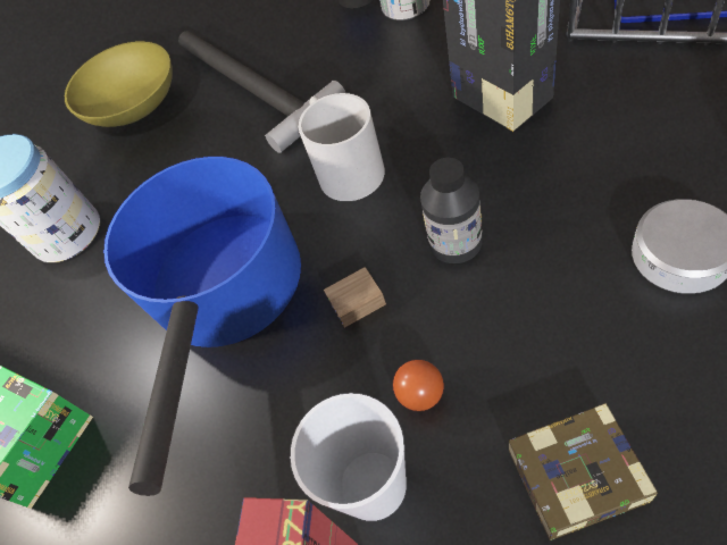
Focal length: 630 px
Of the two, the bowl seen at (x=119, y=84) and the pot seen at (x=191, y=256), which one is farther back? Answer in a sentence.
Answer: Checking the bowl seen at (x=119, y=84) against the pot seen at (x=191, y=256), the farther from the camera turns out to be the bowl.
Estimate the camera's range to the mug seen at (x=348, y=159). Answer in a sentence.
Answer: The distance from the camera to the mug seen at (x=348, y=159) is 0.64 meters.
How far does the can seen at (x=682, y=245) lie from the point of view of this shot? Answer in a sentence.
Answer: The image puts the can seen at (x=682, y=245) at a depth of 0.55 meters.
